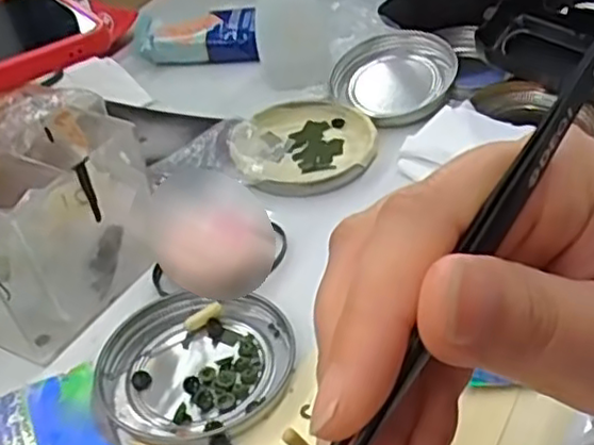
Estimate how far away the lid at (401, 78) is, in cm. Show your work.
Edge pixels: (329, 78), (455, 78)
Real size: about 7.9 cm
Size in the image = 455 - 329 = 126 px
Focal length: about 720 px
Distance from the camera = focal length * real size / size in the image = 720 * 7.9 / 126 = 45.1 cm
